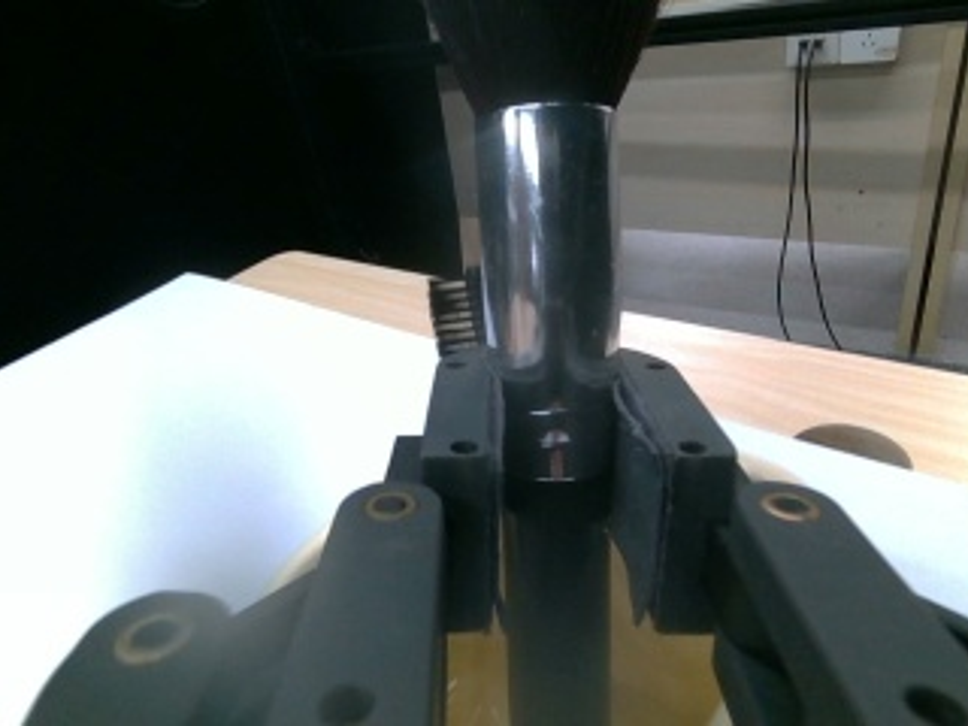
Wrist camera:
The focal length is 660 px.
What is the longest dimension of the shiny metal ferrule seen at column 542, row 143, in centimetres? 4.9 cm
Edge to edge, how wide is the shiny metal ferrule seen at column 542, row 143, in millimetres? 17 mm
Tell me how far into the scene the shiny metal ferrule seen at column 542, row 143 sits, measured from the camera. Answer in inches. 3.2 in
